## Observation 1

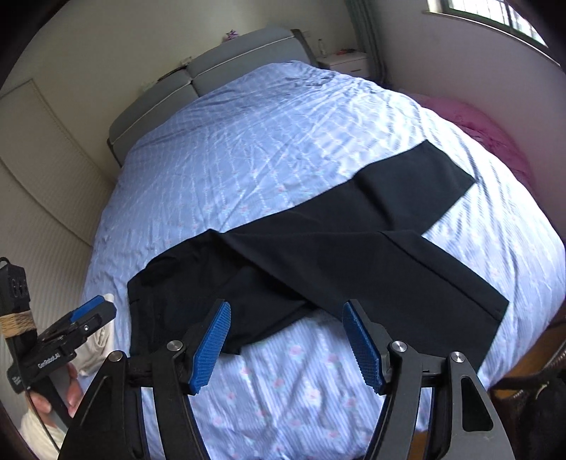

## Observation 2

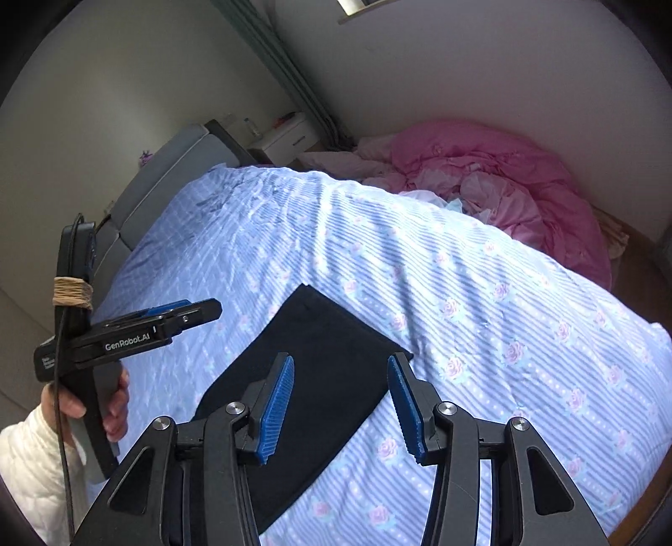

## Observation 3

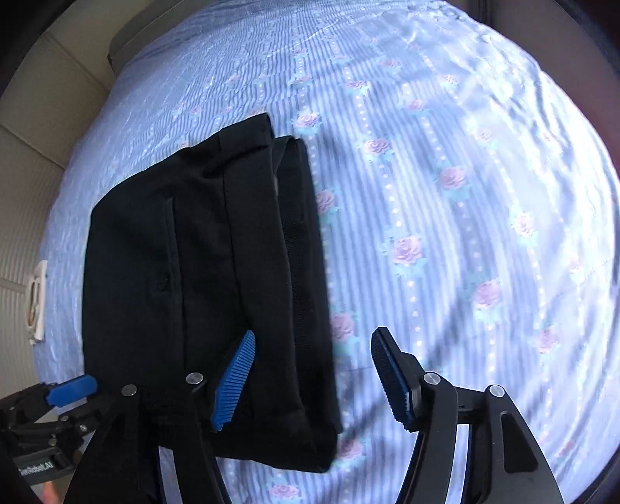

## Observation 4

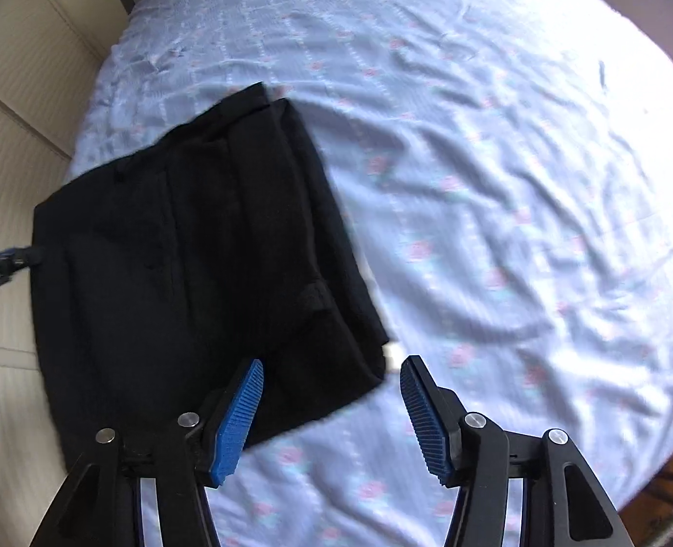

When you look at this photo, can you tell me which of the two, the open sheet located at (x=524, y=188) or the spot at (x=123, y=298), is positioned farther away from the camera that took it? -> open sheet located at (x=524, y=188)
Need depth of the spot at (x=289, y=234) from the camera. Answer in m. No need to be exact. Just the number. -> 0.17
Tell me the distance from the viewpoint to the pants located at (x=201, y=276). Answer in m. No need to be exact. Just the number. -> 0.18
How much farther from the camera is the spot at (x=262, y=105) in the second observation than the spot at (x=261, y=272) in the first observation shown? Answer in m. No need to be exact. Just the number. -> 1.09
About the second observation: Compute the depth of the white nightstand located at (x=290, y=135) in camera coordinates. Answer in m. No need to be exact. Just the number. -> 1.46
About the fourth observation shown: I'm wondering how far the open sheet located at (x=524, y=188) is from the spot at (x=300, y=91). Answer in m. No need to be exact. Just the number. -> 0.24
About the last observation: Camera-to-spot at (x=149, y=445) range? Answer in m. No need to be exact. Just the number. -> 0.06
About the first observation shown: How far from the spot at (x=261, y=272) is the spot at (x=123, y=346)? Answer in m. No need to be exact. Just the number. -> 0.48
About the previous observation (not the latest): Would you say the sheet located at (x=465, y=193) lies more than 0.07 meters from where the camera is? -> Yes.
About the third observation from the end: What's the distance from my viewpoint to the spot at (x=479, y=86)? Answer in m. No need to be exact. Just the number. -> 0.62
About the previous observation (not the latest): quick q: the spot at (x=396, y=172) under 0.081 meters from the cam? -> No.
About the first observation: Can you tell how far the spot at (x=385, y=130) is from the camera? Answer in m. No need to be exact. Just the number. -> 0.52
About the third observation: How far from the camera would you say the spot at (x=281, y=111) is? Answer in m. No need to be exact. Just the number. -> 0.20
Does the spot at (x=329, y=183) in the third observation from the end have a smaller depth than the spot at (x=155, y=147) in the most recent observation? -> No.
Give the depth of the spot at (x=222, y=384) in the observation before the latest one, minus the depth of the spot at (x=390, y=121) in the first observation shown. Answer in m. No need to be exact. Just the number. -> -0.47
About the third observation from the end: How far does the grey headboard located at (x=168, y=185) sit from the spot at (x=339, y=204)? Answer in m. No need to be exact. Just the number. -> 1.35
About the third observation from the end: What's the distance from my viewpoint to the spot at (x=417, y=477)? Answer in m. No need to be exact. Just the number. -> 0.17
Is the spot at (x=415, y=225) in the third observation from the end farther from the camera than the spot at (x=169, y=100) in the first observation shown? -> No.
